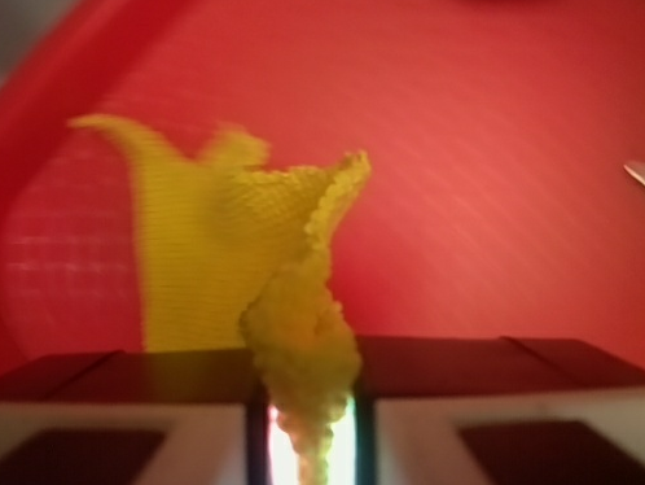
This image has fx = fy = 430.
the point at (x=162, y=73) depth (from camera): 11.9 centimeters
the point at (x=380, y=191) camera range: 12.2 centimeters
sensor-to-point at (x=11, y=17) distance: 13.4 centimeters
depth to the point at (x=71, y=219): 12.0 centimeters
